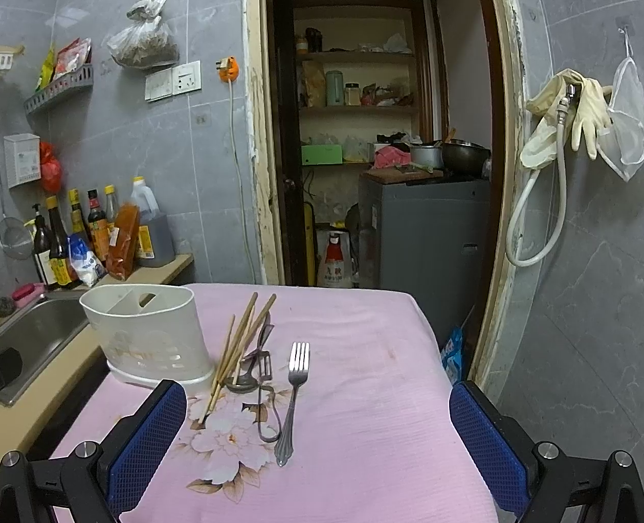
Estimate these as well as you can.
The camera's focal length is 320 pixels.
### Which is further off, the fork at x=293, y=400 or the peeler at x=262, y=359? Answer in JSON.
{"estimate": "peeler"}

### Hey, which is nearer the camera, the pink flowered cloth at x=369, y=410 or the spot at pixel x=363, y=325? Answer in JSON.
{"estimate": "pink flowered cloth at x=369, y=410"}

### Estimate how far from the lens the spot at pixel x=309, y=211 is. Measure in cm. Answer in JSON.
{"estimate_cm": 183.7}

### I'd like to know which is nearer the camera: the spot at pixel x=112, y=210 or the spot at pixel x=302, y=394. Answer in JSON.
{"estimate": "spot at pixel x=302, y=394"}

